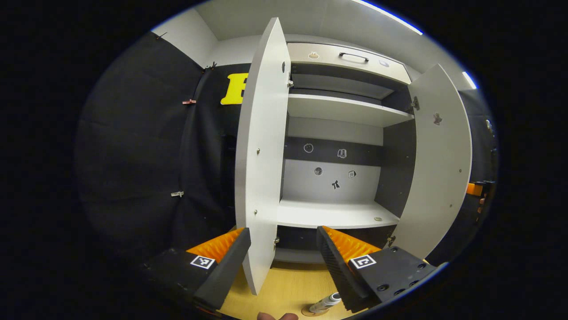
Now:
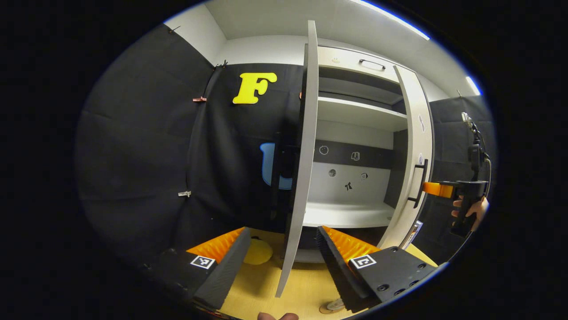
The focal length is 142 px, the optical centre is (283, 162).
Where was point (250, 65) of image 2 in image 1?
[238, 66]
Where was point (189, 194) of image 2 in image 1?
[181, 194]
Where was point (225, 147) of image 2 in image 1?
[214, 147]
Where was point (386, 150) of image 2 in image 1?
[375, 146]
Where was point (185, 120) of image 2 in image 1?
[175, 122]
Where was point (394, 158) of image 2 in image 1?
[385, 155]
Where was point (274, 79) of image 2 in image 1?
hidden
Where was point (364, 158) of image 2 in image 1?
[351, 156]
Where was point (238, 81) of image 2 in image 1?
[226, 82]
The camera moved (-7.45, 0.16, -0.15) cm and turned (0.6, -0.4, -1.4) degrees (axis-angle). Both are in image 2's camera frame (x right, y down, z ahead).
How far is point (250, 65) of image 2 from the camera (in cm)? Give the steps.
Match in image 1: (238, 66)
Lens distortion: too large to triangulate
Depth by eye ≈ 90.9 cm
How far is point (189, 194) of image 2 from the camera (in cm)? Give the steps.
Match in image 1: (181, 194)
Lens distortion: too large to triangulate
Depth by eye ≈ 80.2 cm
